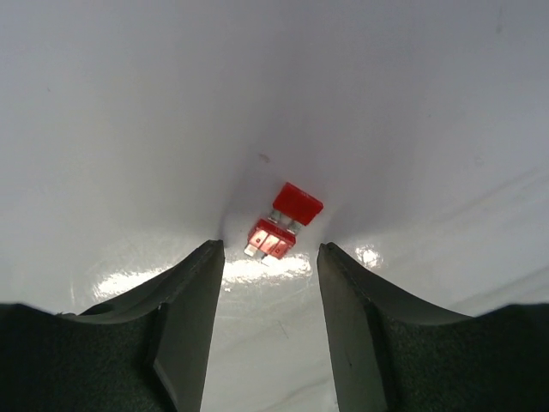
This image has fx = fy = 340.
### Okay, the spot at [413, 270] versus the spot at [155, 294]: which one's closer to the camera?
The spot at [155, 294] is closer to the camera.

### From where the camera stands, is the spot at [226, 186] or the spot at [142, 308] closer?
The spot at [142, 308], by the look of it.

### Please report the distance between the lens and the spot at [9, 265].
That's 16.0 centimetres.

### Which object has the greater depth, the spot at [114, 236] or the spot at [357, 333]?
Probably the spot at [114, 236].

